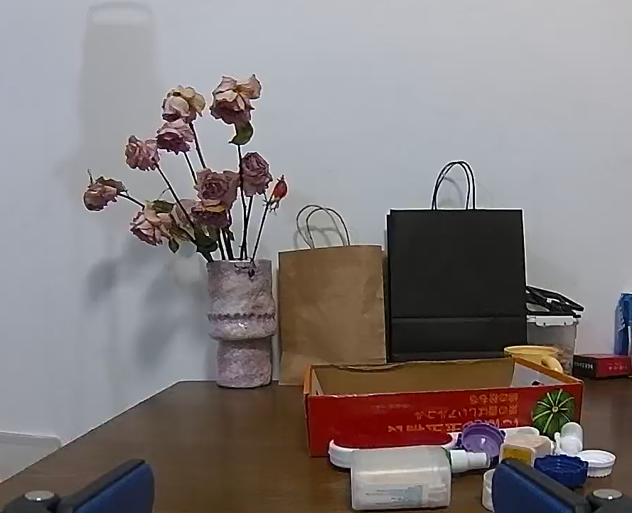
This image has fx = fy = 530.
the dark brown wooden table at (221, 448) → the plain white wall at (469, 35) length	38.7 in
the point at (161, 359) → the point at (618, 86) length	47.6 in
the point at (147, 247) → the point at (320, 204) length	15.3 in
the point at (420, 438) → the point at (65, 377) length	36.9 in
